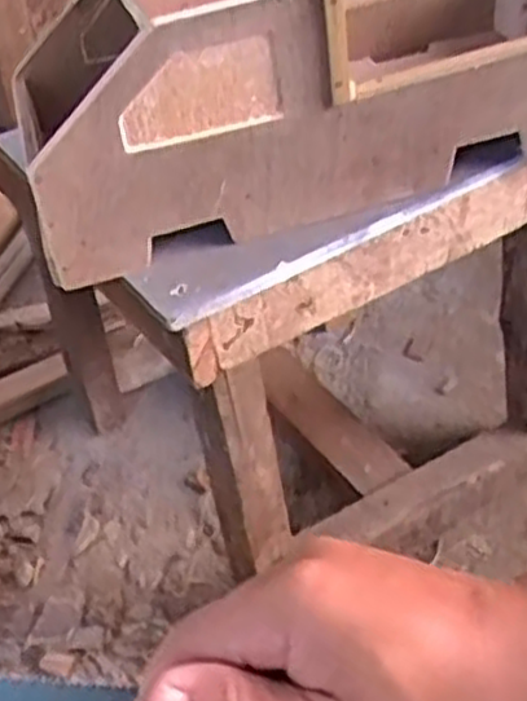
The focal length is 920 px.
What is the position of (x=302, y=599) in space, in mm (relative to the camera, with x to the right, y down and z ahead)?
(11, 73, 275)

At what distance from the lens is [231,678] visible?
0.906ft

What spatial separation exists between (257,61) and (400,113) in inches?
4.13

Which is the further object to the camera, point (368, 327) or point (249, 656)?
point (368, 327)

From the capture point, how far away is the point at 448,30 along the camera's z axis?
713mm

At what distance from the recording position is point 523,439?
2.953 feet

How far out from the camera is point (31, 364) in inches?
41.82

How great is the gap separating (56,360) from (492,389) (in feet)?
1.617

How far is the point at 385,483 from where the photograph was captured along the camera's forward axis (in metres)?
0.865

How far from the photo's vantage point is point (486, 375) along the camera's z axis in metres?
1.045

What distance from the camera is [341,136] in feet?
1.929

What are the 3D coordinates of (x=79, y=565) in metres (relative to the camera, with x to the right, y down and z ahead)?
(-0.180, 0.210, 0.909)

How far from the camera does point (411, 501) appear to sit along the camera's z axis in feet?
2.746

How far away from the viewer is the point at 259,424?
67.7 centimetres

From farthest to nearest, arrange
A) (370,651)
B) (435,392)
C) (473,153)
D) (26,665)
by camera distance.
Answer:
(435,392) → (26,665) → (473,153) → (370,651)

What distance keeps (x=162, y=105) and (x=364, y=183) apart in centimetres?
15.1

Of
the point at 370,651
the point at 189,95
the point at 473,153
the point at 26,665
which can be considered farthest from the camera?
the point at 26,665

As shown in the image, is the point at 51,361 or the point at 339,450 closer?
the point at 339,450

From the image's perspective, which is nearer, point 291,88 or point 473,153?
point 291,88

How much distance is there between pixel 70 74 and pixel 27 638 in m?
0.514

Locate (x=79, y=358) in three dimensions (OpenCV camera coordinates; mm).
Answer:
(-201, 9, 1001)

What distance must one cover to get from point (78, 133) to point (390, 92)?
0.198 meters

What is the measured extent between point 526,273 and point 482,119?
226 millimetres
